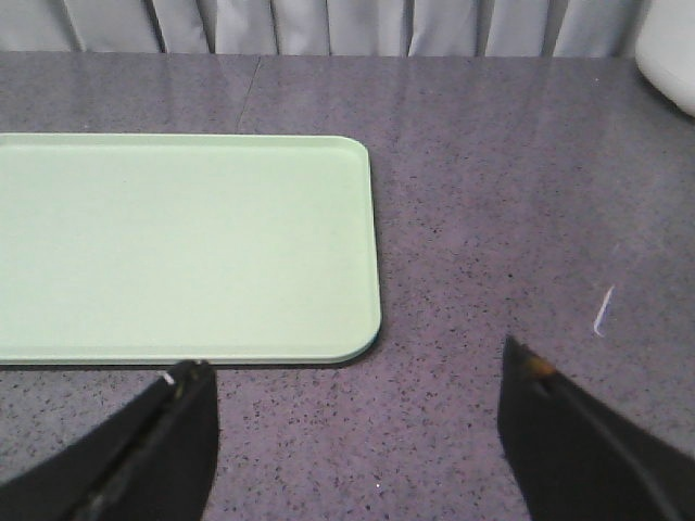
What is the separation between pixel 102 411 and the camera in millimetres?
306

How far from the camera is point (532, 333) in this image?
1.147 ft

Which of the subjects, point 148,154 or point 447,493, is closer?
point 447,493

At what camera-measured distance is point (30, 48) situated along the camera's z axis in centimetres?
70.1

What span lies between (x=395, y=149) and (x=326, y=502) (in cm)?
34.3

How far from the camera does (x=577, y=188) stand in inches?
18.64

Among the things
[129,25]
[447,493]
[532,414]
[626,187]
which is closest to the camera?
[532,414]

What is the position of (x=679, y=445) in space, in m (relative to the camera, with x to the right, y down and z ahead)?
(0.181, 0.107, 0.291)

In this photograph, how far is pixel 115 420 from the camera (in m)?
0.087

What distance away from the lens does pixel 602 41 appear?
0.683 meters

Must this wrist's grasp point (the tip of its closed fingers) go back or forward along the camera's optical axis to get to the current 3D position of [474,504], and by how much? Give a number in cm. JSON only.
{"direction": "forward", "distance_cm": 15.2}

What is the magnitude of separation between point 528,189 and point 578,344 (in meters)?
0.172

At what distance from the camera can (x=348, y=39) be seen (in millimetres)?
687

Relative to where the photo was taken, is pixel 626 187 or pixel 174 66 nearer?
pixel 626 187

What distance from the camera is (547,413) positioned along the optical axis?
3.56 inches

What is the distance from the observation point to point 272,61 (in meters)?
0.679

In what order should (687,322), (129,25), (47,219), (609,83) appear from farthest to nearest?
1. (129,25)
2. (609,83)
3. (47,219)
4. (687,322)

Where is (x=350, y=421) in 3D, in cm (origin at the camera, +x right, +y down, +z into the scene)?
(0.3, 9.8, 30.1)

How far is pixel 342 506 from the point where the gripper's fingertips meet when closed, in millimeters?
178

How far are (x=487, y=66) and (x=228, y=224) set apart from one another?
1.372 ft

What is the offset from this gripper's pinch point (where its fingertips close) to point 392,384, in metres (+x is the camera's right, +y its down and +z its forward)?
(0.026, 0.050, 0.203)

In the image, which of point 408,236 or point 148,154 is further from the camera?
point 148,154

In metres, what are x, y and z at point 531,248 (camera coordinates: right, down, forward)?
(0.144, 0.000, 0.413)

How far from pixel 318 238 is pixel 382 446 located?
17.6 centimetres

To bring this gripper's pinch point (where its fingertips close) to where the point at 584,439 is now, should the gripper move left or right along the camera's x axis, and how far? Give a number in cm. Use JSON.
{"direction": "right", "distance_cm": 3.2}

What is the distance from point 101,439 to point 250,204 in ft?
1.226

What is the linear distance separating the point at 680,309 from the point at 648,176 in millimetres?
170
